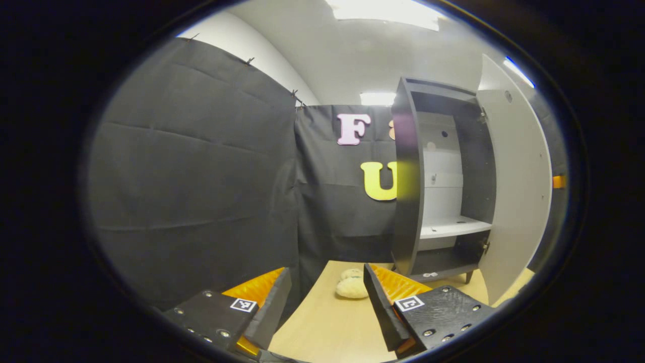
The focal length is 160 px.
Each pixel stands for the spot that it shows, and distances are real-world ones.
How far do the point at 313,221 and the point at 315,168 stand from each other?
1.651 ft

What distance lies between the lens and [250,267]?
785 millimetres

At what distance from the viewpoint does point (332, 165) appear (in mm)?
1352

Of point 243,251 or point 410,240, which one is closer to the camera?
point 410,240

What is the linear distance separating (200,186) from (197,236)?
0.876 feet

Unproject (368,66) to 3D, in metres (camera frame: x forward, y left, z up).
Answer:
(2.075, -0.815, 2.354)

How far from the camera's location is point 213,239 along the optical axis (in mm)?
612

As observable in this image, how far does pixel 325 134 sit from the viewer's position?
1435 millimetres

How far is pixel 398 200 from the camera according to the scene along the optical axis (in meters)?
0.807

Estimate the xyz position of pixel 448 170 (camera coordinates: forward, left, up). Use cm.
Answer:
(72.8, -73.2, 8.5)

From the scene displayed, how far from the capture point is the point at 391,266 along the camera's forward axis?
861mm

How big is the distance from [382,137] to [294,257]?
4.624 feet

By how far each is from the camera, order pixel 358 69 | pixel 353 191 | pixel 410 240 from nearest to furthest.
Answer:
pixel 410 240
pixel 353 191
pixel 358 69

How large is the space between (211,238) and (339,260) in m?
1.003

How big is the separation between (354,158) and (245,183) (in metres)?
0.905

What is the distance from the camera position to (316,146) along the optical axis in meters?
1.410

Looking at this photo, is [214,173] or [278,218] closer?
[214,173]

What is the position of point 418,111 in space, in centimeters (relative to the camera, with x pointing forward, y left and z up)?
(75.3, -58.1, 49.1)

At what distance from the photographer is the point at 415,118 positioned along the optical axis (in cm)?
49.8

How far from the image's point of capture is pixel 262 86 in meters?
1.002

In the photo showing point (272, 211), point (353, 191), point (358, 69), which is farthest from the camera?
point (358, 69)

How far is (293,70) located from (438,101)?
2.813 m
